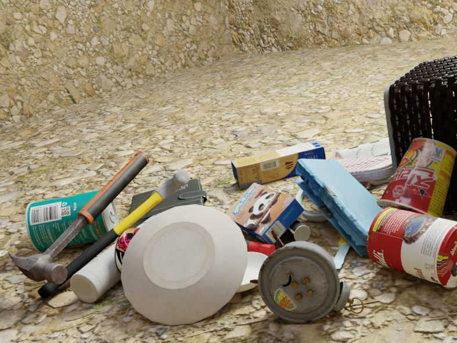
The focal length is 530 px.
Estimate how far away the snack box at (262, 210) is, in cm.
93.8
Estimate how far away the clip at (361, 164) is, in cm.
111.0
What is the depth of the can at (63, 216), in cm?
102.8
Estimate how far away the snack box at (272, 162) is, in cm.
120.1
